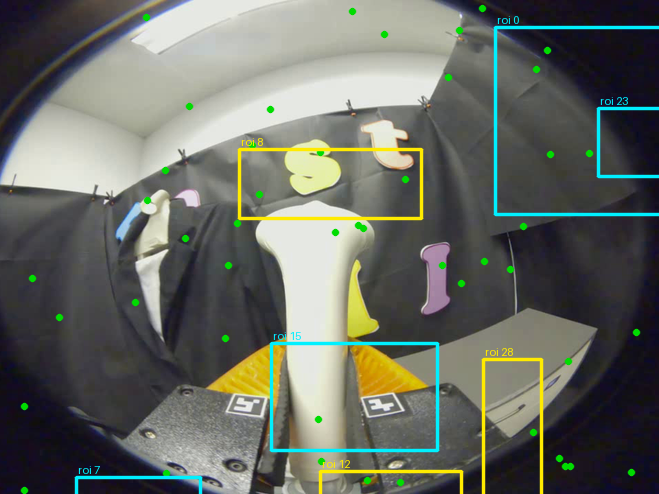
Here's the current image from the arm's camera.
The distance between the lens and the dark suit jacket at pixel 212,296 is three hundred fourteen millimetres.
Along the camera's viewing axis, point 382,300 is seven hundred forty-five millimetres out.
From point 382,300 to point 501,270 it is five hundred twenty millimetres.
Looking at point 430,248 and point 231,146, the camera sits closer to point 430,248.
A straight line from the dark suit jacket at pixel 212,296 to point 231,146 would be eight hundred eighty-eight millimetres long.
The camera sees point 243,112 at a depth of one thousand one hundred thirty-two millimetres.
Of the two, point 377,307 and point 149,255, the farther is point 377,307.
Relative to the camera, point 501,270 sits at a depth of six hundred eighty millimetres.
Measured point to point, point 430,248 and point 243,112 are one thousand four hundred sixty-three millimetres apart.
